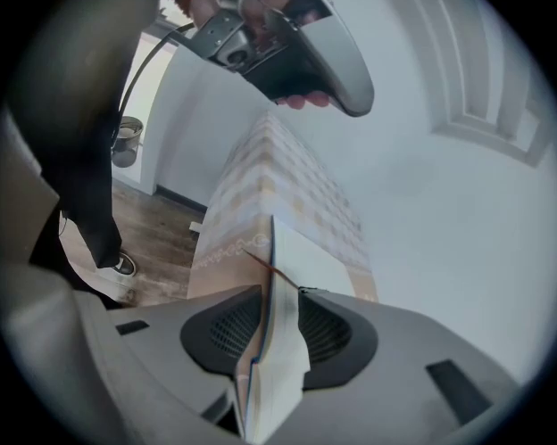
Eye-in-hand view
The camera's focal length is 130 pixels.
Question: Can you tell me whether the spot at pixel (294, 148) or the spot at pixel (380, 222) is closer to the camera?
A. the spot at pixel (380, 222) B. the spot at pixel (294, 148)
Answer: B. the spot at pixel (294, 148)

Question: For this image, determine the depth of the spot at pixel (361, 132).
A. 0.368 meters B. 0.522 meters C. 0.260 meters
Answer: B. 0.522 meters

Question: From the camera's viewpoint, is the spot at pixel (244, 205) closer in than the spot at pixel (220, 145)?
A. No B. Yes
Answer: B. Yes

Question: Which is farther out, the spot at pixel (222, 318) or the spot at pixel (176, 241)?
A. the spot at pixel (222, 318) B. the spot at pixel (176, 241)
Answer: B. the spot at pixel (176, 241)

Question: How far is the spot at pixel (220, 145) from the spot at pixel (294, 148)?
A. 0.701 meters B. 0.406 meters
Answer: B. 0.406 meters

